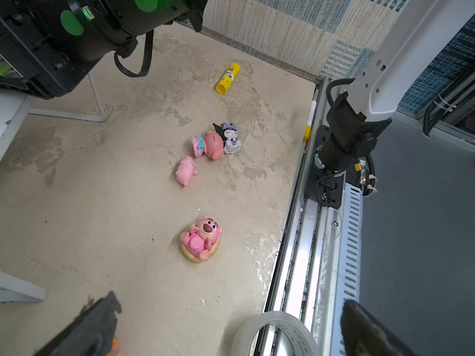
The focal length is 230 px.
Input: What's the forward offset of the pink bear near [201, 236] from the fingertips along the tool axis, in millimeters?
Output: 197 mm.
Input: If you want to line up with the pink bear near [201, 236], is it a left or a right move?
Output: Left.
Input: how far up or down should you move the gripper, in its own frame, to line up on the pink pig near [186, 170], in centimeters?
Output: 6.9 cm down.
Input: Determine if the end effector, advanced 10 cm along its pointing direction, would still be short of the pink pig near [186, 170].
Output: Yes.
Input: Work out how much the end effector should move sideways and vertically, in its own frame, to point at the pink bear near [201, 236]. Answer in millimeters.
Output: 35 mm to the left / 124 mm down.
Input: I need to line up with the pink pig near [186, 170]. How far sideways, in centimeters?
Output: 6.7 cm to the left.
